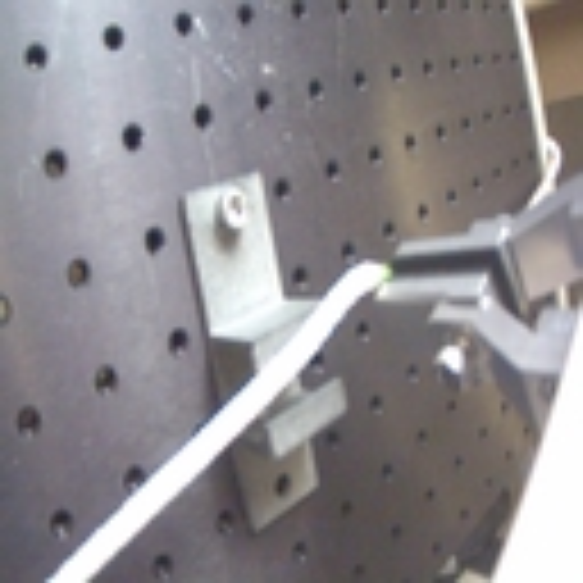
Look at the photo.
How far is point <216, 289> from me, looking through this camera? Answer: As far as I can tell, point <216, 289> is 15.1 centimeters from the camera.
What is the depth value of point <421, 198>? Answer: In this image, the depth of point <421, 198> is roughly 21.7 centimeters.
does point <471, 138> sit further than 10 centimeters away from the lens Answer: yes
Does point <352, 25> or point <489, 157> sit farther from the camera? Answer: Of point <352, 25> and point <489, 157>, the one farther from the camera is point <489, 157>.
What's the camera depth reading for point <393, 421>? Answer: The range from the camera to point <393, 421> is 20.5 centimeters.
